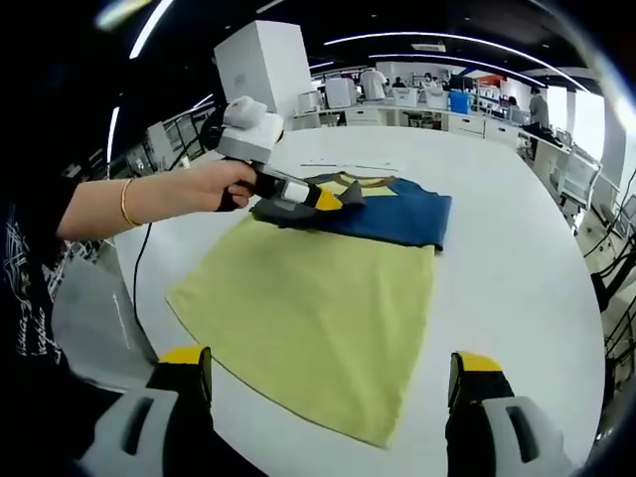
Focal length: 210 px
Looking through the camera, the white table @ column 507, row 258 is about 0.213 m away.
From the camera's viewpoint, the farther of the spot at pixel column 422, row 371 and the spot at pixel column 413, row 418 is the spot at pixel column 422, row 371.
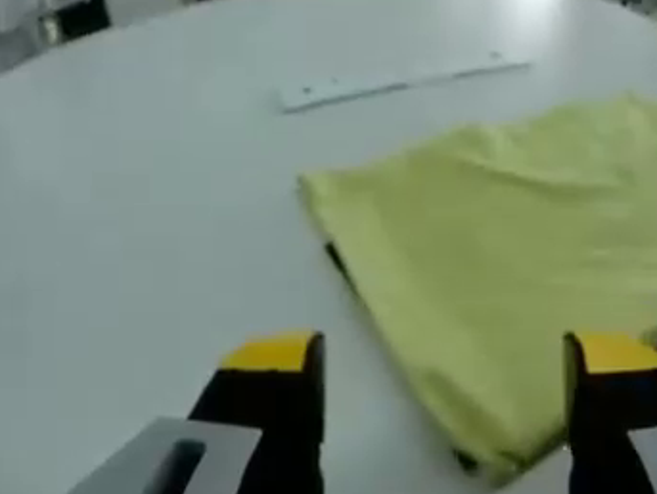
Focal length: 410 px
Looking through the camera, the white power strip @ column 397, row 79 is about 0.381 m away.
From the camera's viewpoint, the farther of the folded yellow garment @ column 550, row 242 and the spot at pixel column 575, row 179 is the spot at pixel column 575, row 179.
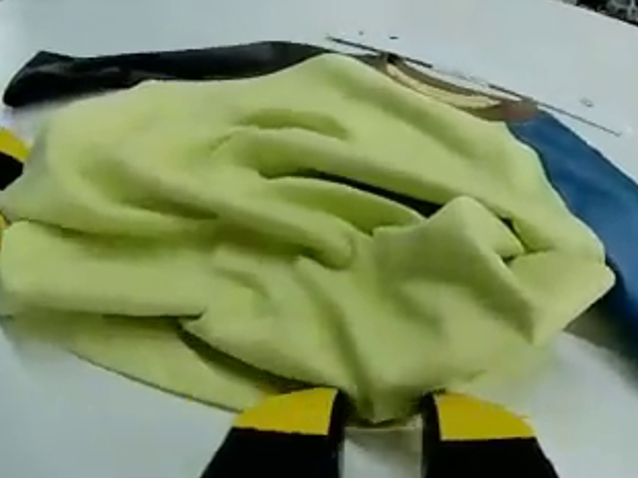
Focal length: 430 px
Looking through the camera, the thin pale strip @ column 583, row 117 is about 0.272 m away.
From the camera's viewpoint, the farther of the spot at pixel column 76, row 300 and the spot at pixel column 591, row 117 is the spot at pixel column 591, row 117.
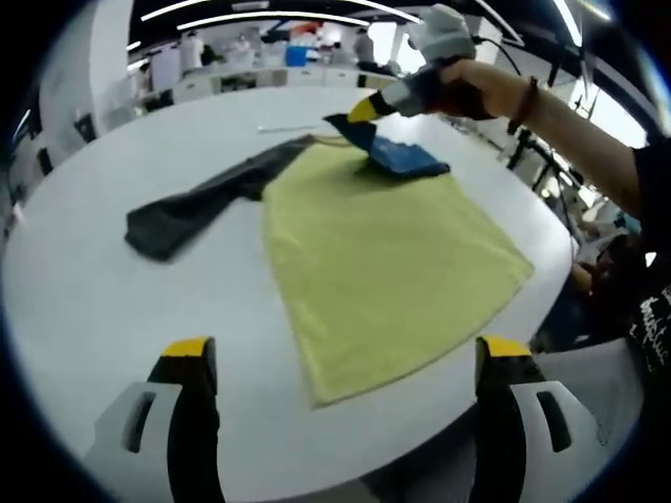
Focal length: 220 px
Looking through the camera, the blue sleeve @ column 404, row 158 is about 0.404 m away.
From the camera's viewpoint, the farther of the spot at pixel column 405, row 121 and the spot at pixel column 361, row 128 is the spot at pixel column 405, row 121.
